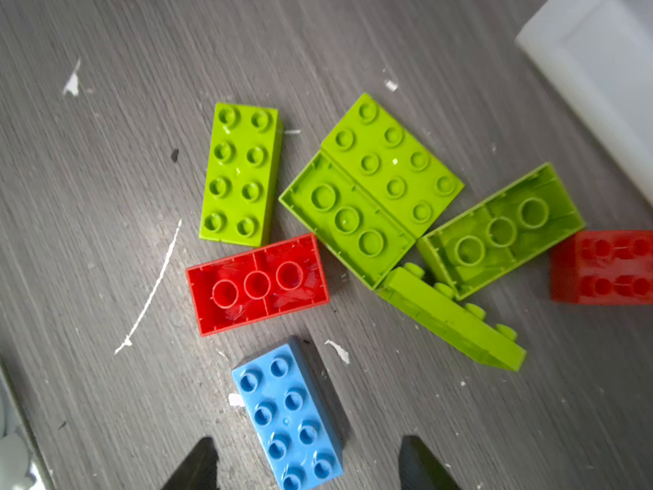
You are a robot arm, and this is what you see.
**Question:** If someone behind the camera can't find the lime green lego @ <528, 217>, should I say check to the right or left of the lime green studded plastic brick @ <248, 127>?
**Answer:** right

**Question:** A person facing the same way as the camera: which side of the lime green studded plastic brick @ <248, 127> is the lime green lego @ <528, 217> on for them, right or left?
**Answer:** right

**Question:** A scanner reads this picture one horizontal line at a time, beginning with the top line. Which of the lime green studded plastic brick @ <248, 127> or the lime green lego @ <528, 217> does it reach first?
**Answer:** the lime green studded plastic brick

